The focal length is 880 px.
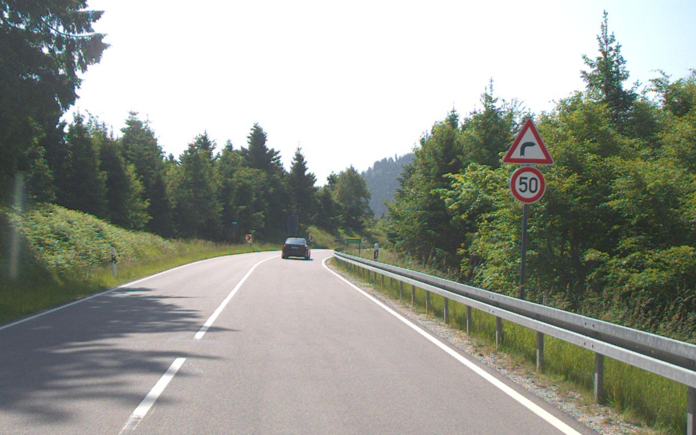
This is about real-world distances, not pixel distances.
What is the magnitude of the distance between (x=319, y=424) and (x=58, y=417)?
7.33 ft

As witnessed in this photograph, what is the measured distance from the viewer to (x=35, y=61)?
28.4 meters

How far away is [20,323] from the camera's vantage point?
15332mm

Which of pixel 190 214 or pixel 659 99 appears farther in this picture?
pixel 190 214

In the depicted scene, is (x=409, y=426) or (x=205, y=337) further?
(x=205, y=337)

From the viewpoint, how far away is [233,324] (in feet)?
47.6

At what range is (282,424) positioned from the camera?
7.00 meters

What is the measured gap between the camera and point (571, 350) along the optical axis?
34.2 ft

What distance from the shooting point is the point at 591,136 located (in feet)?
84.5

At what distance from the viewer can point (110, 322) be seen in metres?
15.2

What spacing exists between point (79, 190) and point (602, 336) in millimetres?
47479

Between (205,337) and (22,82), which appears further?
(22,82)

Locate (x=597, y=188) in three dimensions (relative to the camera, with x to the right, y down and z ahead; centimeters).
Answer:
(634, -70, 2278)

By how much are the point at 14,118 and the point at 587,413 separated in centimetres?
2339

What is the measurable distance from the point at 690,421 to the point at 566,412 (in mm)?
1022

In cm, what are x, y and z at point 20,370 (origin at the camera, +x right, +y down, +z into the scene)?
(-373, 166, 978)

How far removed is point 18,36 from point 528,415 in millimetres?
28146

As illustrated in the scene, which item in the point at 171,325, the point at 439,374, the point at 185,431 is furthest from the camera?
the point at 171,325

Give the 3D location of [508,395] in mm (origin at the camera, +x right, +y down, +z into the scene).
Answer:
(1547, 1644, 8553)

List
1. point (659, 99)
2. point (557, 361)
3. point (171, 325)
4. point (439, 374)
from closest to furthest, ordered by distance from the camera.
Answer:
point (439, 374), point (557, 361), point (171, 325), point (659, 99)

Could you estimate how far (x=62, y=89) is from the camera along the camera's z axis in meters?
28.7

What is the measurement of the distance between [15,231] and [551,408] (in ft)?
81.3

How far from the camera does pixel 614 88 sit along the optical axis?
1267 inches
